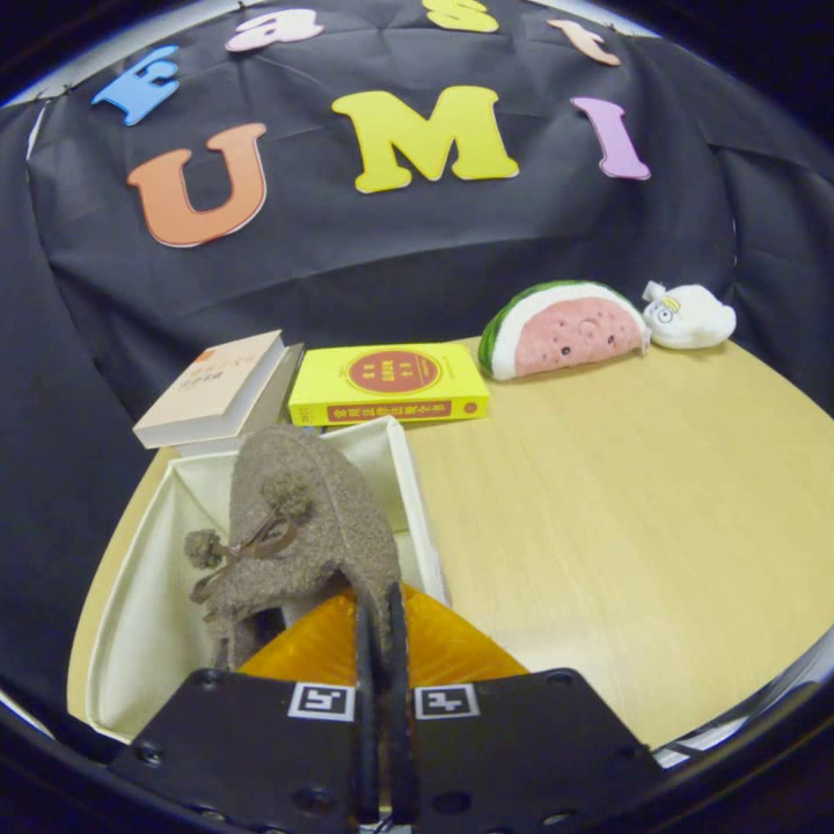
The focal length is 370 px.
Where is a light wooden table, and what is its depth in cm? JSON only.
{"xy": [639, 509], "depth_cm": 31.4}
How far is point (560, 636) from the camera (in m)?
0.230
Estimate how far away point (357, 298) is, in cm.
76.0
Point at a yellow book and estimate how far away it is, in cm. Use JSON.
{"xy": [388, 381], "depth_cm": 50.8}
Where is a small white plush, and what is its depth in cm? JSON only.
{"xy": [688, 315], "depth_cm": 49.4}
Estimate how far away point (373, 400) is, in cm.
47.2
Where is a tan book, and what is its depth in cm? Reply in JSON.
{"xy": [216, 388], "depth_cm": 47.4}
